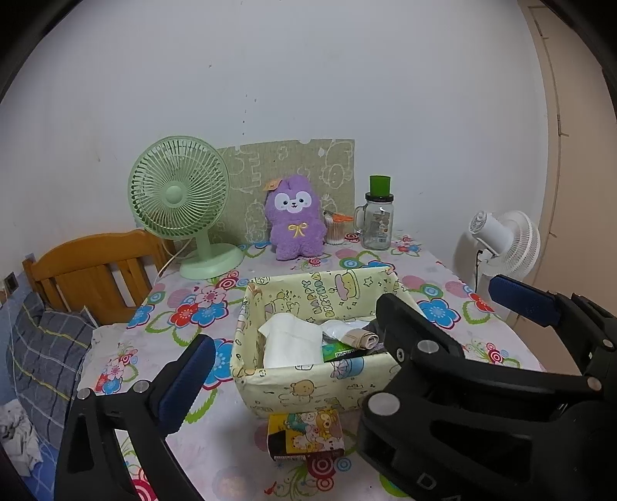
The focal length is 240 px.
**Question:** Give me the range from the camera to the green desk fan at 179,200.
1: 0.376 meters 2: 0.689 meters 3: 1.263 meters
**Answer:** 1

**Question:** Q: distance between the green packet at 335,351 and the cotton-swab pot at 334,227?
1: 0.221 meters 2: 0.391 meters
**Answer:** 2

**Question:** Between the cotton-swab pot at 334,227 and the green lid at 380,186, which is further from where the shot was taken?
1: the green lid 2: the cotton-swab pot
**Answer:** 2

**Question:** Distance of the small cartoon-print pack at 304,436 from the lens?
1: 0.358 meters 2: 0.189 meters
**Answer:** 2

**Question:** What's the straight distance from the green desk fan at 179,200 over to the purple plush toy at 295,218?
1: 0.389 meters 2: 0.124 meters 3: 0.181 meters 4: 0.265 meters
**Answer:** 4

